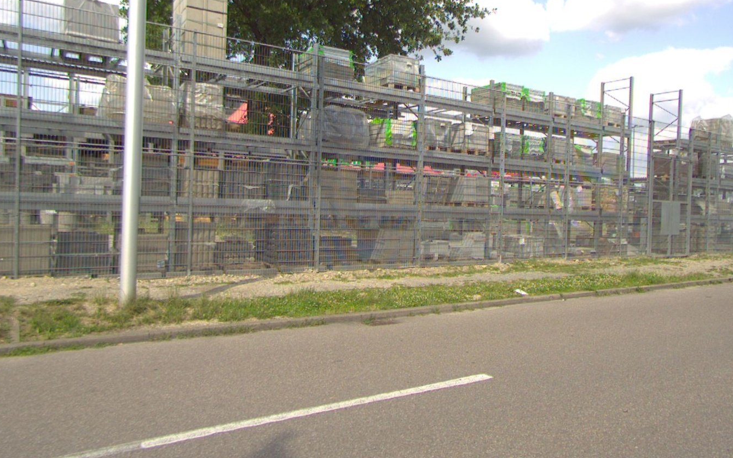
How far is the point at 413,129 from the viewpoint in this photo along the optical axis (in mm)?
12608

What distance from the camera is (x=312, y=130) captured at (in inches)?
443

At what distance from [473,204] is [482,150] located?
4.79ft

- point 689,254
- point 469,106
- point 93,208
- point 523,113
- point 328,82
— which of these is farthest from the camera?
point 689,254

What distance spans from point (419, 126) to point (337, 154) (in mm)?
2064

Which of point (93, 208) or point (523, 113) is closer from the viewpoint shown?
point (93, 208)

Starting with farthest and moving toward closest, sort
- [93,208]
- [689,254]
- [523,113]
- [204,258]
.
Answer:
[689,254], [523,113], [204,258], [93,208]

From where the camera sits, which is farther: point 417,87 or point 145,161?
point 417,87

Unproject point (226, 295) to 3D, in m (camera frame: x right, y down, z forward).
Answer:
(-2.02, 0.92, 7.81)

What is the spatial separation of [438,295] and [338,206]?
139 inches

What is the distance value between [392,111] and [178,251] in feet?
20.9

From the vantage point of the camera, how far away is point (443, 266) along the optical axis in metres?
12.3

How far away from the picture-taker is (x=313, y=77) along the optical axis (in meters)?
11.2

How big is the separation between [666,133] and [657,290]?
28.9 feet

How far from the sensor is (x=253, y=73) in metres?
10.4

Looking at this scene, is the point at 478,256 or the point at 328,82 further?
the point at 478,256

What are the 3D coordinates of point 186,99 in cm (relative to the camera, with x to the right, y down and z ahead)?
(-327, -227, 972)

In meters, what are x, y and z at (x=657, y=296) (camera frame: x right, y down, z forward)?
(5.30, 1.17, 9.89)

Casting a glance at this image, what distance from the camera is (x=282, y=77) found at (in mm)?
10686

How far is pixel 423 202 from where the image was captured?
41.2 feet

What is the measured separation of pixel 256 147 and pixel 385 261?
368 cm

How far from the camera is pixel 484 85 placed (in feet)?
42.6

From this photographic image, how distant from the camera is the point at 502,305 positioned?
869 centimetres
